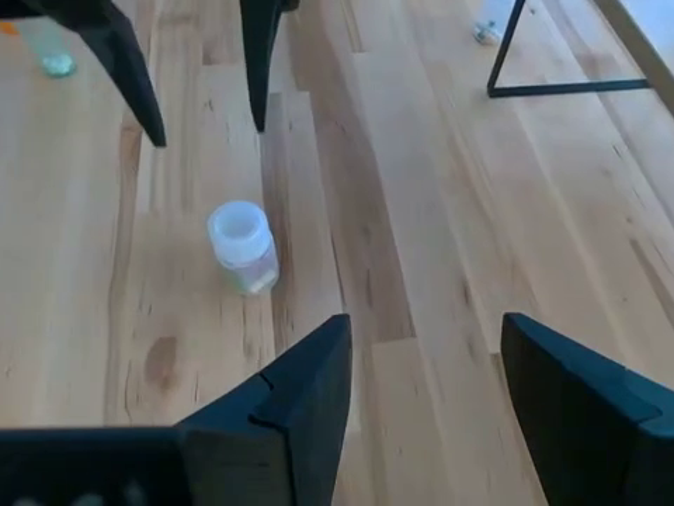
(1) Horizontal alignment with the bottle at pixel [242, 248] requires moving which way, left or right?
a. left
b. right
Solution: a
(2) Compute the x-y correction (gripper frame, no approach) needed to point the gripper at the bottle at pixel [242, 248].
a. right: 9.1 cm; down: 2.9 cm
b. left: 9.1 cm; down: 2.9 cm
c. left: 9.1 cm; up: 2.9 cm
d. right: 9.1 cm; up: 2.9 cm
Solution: b
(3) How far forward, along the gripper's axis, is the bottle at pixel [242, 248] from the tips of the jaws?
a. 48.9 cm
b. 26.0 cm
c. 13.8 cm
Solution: c
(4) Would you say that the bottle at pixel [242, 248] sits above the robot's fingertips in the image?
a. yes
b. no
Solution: a
